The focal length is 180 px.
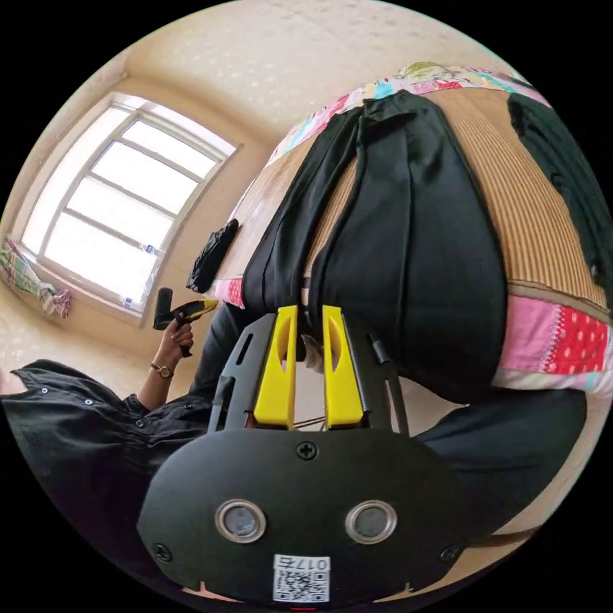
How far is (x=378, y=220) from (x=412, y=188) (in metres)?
0.08

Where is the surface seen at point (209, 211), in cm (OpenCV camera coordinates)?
(-87.8, -90.1, 131.3)

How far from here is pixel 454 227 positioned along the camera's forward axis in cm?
14.9

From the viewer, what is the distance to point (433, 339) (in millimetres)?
160

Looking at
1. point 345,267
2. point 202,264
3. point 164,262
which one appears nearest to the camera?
point 345,267

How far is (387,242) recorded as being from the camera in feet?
0.67

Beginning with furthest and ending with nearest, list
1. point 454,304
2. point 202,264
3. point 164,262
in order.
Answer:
point 164,262 > point 202,264 > point 454,304

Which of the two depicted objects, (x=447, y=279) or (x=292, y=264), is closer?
(x=447, y=279)

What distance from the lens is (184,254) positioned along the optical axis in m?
1.27

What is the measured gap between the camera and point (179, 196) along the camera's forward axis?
1.24 meters

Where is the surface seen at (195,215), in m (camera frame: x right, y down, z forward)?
(-0.977, -0.848, 1.253)

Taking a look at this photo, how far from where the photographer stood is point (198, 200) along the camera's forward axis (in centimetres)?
123.5

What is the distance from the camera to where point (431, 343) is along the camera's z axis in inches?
6.42

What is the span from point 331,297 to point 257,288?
21.8cm

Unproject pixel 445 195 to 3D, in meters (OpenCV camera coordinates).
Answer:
(0.179, -0.153, 0.161)

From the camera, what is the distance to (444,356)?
0.15 meters

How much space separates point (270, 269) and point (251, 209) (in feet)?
1.81

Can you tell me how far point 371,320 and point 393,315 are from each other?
3.0cm

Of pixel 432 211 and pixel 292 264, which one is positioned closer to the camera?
pixel 432 211

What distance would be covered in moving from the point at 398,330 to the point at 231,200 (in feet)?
5.96

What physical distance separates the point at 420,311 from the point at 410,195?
170 mm

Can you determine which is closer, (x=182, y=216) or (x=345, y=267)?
(x=345, y=267)

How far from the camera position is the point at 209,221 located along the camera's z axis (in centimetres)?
133.9
